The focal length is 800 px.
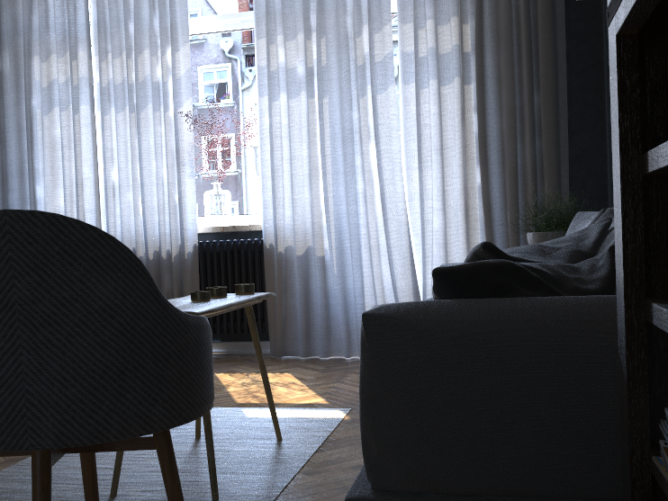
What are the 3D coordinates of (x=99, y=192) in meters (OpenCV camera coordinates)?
(-1.52, -0.38, 5.14)

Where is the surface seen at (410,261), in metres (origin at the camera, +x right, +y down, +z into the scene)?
(0.45, 0.06, 4.74)

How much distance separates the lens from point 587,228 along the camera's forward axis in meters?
2.17

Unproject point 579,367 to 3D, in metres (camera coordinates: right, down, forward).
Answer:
(0.44, 0.21, 1.44)

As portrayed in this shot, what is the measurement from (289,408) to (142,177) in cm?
225

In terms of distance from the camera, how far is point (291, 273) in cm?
493

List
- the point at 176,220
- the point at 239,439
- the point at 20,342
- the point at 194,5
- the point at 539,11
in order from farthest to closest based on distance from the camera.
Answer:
the point at 194,5
the point at 176,220
the point at 539,11
the point at 239,439
the point at 20,342

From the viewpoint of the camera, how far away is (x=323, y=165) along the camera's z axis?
4812mm

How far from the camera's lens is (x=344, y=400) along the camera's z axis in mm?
3570

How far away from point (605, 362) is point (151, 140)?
162 inches

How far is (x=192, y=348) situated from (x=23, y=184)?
161 inches

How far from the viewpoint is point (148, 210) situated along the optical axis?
200 inches

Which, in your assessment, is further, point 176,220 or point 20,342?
point 176,220

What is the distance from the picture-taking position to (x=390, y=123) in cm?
475

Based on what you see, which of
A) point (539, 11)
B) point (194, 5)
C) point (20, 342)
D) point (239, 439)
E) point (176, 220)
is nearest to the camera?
point (20, 342)

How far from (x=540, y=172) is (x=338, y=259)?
1.28 meters

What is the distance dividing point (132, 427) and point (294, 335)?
338 cm

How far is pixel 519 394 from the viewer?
4.78 feet

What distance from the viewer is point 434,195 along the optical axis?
15.5ft

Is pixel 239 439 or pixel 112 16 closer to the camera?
pixel 239 439

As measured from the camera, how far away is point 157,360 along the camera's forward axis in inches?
62.7

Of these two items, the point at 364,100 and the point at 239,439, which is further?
the point at 364,100

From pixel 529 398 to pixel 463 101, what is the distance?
3420mm
